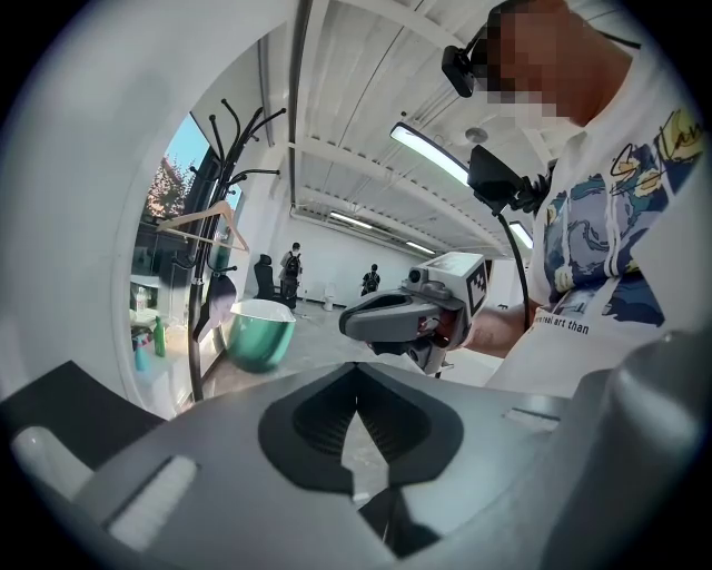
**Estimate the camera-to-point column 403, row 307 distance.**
about 18 cm

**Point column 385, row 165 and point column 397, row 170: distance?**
about 20 cm

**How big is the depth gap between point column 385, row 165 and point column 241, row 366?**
about 82 cm

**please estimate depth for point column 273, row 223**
about 254 cm

